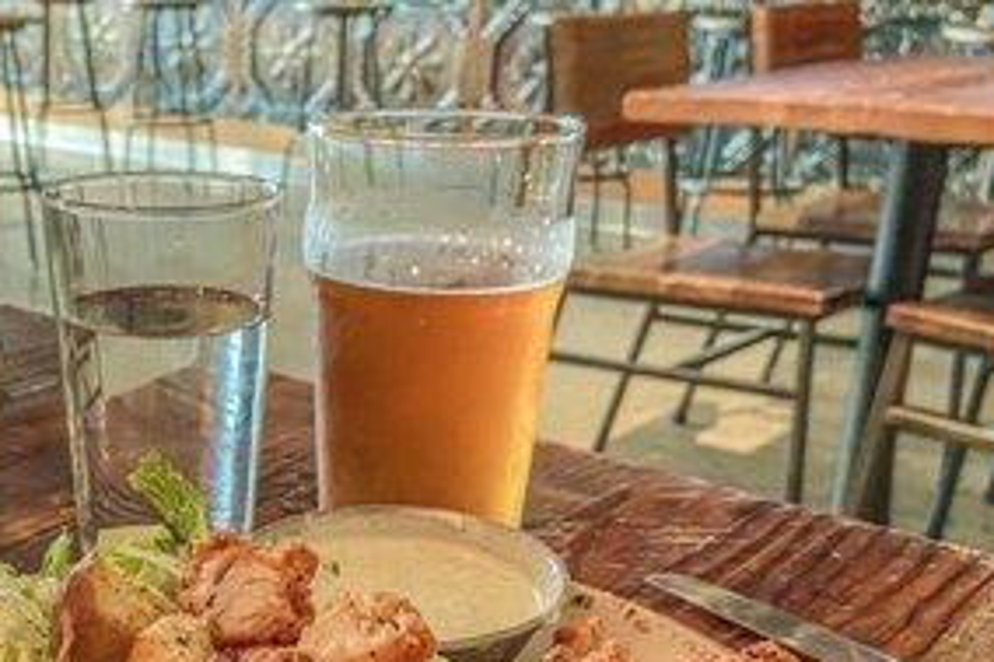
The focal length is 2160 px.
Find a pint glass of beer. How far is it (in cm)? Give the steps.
Pixel: (435, 302)
Endpoints: (418, 502), (453, 113)
Size in pixels = √((453 - 418)² + (502 - 113)²) = 391 px
True size ≈ 12.9 cm
Depth = focal length × true size / size in pixels = 2160 × 12.9 / 391 = 71.3 cm
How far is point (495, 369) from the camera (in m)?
0.71
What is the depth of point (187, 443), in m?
0.71
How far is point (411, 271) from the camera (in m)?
0.70
